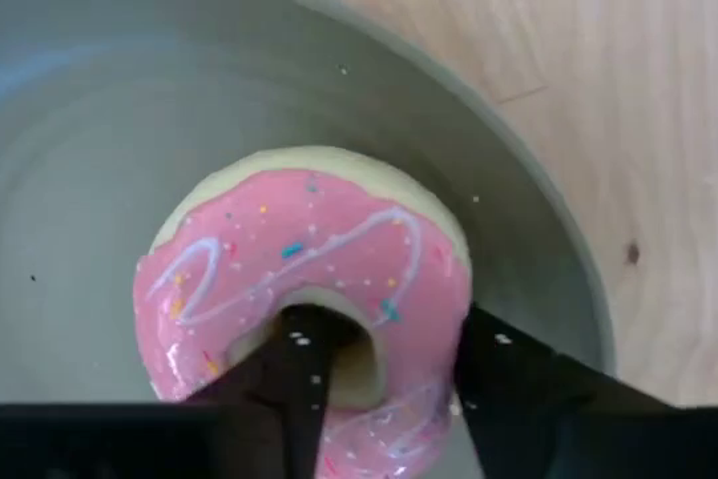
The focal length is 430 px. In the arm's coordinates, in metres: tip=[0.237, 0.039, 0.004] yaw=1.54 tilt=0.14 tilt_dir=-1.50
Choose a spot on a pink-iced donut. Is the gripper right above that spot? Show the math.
Pink-iced donut: pixel (306, 266)
Where the gripper would land: (388, 314)
Gap right in the image ≈ -0.016 m
Gap up in the image ≈ 0.022 m
Image right, in the arm's axes = (cos(yaw), sin(yaw)) = (cos(1.54), sin(1.54)) = (0.031, 1.000)
Image up, in the arm's axes = (-sin(yaw), cos(yaw)) = (-1.000, 0.031)
Move = gap right × image right + gap up × image up = -0.016 × (0.031, 1.000) + 0.022 × (-1.000, 0.031) = (-0.022, -0.015) m
Target = tip + move = (0.237, 0.039) + (-0.022, -0.015) = (0.215, 0.024) m
Distance to move = √((-0.022)² + (-0.015)²) = 0.027 m
Lined up (within 0.02 m)? 0.027 ≥ 0.02, so no
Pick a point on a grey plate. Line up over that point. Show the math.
Grey plate: pixel (53, 159)
Where the gripper would land: (388, 314)
Gap right in the image ≈ -0.089 m
Gap up in the image ≈ 0.036 m
Image right, in the arm's axes = (cos(yaw), sin(yaw)) = (cos(1.54), sin(1.54)) = (0.031, 1.000)
Image up, in the arm's axes = (-sin(yaw), cos(yaw)) = (-1.000, 0.031)
Move = gap right × image right + gap up × image up = -0.089 × (0.031, 1.000) + 0.036 × (-1.000, 0.031) = (-0.039, -0.088) m
Target = tip + move = (0.237, 0.039) + (-0.039, -0.088) = (0.198, -0.049) m
Distance to move = √((-0.039)² + (-0.088)²) = 0.096 m
Lined up before the move (within 0.02 m)? 0.096 ≥ 0.02, so no
